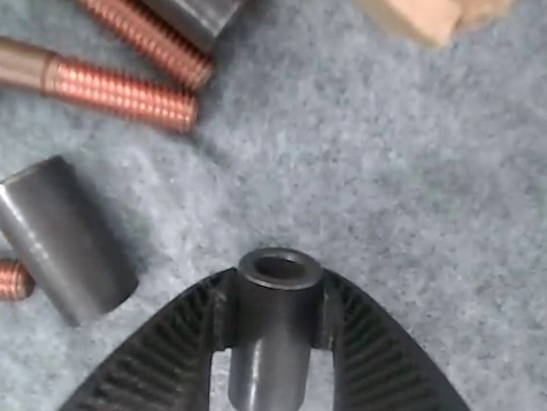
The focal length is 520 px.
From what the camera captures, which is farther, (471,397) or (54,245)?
(471,397)

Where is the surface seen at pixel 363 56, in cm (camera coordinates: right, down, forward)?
(2.0, -3.3, 11.6)

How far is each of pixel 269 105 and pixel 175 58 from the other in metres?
0.023

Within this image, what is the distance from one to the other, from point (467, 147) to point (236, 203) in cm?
5.7

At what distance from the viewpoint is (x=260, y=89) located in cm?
11.9

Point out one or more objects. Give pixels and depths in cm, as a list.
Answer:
- dark sleeve (271, 347): 11.3 cm
- loose sleeve (56, 238): 11.2 cm

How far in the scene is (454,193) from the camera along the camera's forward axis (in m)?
0.126

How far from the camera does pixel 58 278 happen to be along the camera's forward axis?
0.374 ft

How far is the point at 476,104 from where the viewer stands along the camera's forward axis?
0.120 metres

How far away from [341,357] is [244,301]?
0.026 metres

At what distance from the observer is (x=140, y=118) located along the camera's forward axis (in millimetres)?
114

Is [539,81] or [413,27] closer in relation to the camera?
[413,27]

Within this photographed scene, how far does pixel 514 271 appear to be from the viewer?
0.435ft

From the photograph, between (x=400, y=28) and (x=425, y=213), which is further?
(x=425, y=213)

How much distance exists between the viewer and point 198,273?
13.1 cm

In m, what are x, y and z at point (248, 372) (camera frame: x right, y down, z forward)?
(-0.005, 0.037, 0.116)

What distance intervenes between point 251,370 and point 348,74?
0.229 ft

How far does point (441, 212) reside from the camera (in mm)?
128
